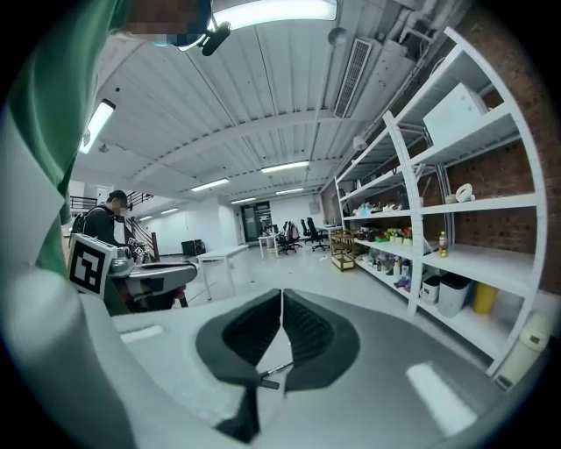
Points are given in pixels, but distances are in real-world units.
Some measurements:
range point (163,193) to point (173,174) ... 1.32m
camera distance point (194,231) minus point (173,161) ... 3.12m
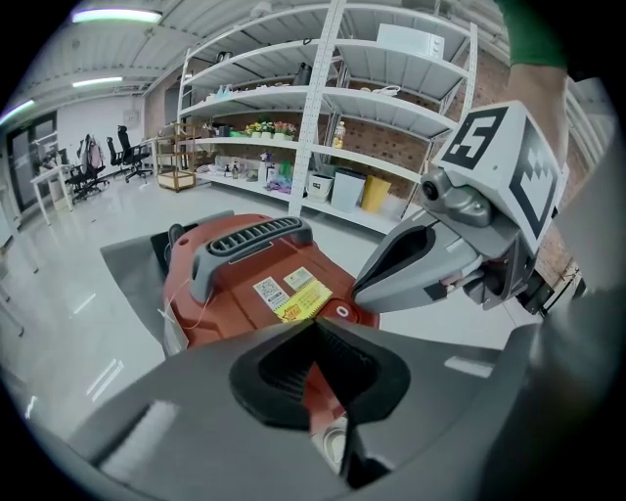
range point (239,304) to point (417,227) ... 0.18m
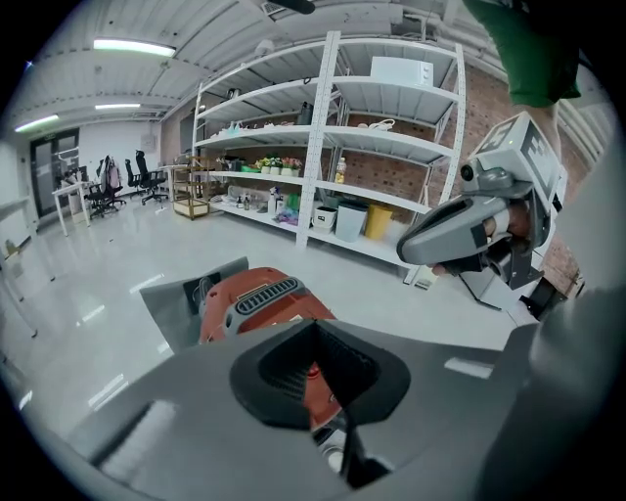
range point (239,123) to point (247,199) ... 0.90m
